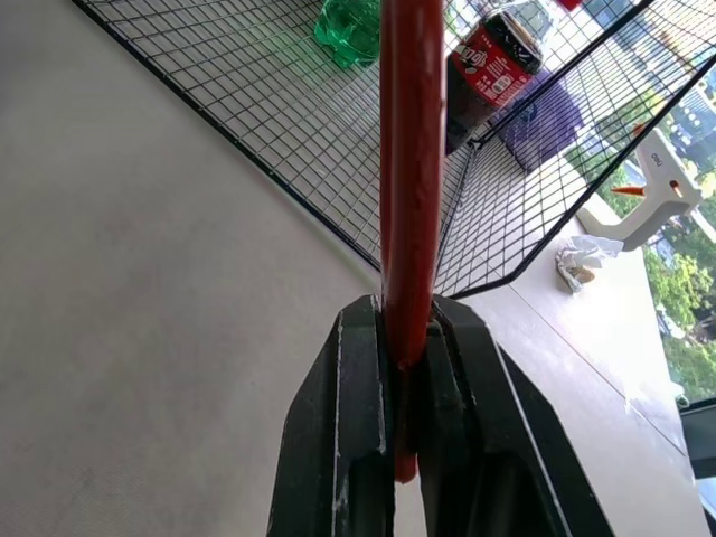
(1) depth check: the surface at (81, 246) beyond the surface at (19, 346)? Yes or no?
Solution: Yes.
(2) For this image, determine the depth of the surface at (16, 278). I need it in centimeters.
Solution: 13.6
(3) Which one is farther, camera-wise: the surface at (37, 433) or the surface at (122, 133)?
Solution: surface at (122, 133)
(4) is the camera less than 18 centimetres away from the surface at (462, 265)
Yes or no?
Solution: No.
